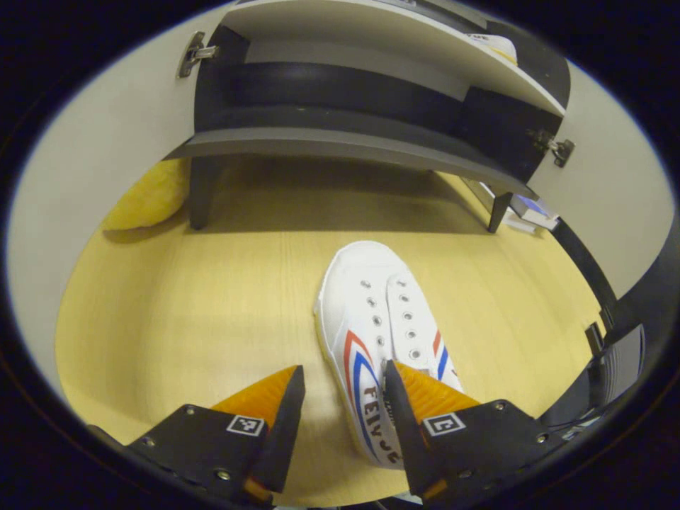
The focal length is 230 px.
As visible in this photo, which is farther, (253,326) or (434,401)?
(253,326)

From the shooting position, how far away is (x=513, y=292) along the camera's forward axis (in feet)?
0.859

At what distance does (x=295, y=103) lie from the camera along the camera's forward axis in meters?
0.316

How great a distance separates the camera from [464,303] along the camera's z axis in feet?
0.758

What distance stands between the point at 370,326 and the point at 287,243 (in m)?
0.139

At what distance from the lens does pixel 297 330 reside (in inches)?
7.01

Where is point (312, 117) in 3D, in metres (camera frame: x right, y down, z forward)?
(-0.037, -0.203, 0.241)

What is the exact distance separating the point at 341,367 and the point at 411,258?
0.572ft

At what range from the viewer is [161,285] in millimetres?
174

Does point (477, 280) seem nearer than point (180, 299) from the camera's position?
No

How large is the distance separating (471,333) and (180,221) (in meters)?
0.378

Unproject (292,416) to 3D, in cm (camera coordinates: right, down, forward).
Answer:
(-2.7, 10.0, 9.2)

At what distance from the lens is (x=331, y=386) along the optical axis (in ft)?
0.487

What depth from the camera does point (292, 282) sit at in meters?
0.211

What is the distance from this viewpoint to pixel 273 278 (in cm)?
20.9

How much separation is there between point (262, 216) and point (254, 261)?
78 millimetres

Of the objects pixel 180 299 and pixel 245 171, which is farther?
pixel 245 171

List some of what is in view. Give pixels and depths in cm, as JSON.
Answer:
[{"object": "floor", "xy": [273, 307], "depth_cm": 18.8}]
